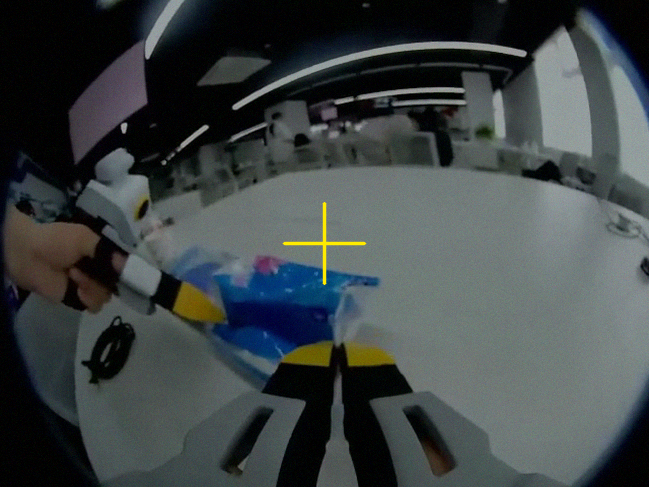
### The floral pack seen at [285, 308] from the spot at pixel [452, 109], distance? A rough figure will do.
It comes to 5.5 m.

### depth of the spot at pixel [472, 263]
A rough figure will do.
Somewhere near 0.2 m.

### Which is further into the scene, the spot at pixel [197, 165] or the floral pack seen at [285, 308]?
The spot at pixel [197, 165] is further.

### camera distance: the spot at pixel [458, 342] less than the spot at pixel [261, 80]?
Yes.

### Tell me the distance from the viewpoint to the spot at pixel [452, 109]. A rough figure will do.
Maybe 3.6 m.

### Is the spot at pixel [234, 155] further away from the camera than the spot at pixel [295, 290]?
Yes.

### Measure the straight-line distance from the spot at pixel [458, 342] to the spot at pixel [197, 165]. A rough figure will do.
They're about 5.4 m apart.

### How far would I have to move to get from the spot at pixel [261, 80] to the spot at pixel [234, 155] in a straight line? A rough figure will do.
Around 1.8 m, point to point.

